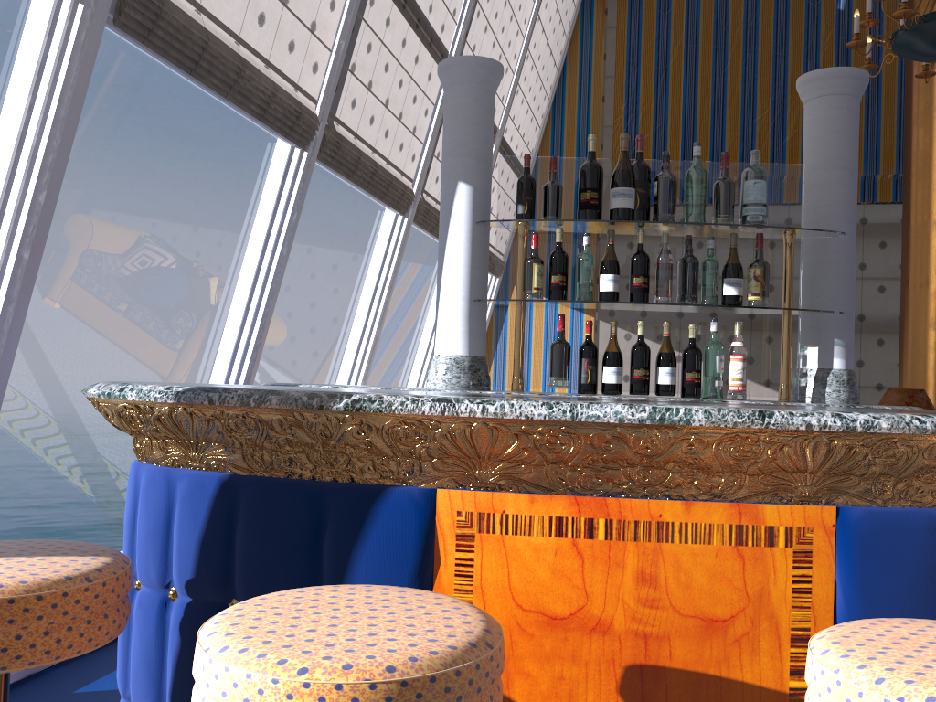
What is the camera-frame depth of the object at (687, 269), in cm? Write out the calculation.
Opposite edges: (689, 234), (687, 303)
Physical span parallel to the image plane ≈ 22.5 cm
Span in pixels = sqrt((689 - 687)^2 + (303 - 234)^2) = 69 px
Focal length ≈ 810 px
Distance from the camera = focal length * physical span / span in pixels = 810 * 22.5 / 69 = 264.1 cm
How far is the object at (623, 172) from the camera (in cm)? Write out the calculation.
Opposite edges: (622, 132), (622, 221)
Physical span parallel to the image plane ≈ 29.0 cm
Span in pixels = 221 - 132 = 89 px
Distance from the camera = focal length * physical span / span in pixels = 810 * 29.0 / 89 = 263.9 cm
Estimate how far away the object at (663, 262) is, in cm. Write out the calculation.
Opposite edges: (665, 231), (663, 303)
Physical span parallel to the image plane ≈ 23.5 cm
Span in pixels = sqrt((665 - 663)^2 + (303 - 231)^2) = 72 px
Distance from the camera = focal length * physical span / span in pixels = 810 * 23.5 / 72 = 264.4 cm
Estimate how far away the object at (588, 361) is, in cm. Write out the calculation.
Opposite edges: (589, 320), (587, 394)
Physical span parallel to the image plane ≈ 24.5 cm
Span in pixels = sqrt((589 - 587)^2 + (394 - 320)^2) = 74 px
Distance from the camera = focal length * physical span / span in pixels = 810 * 24.5 / 74 = 268.2 cm
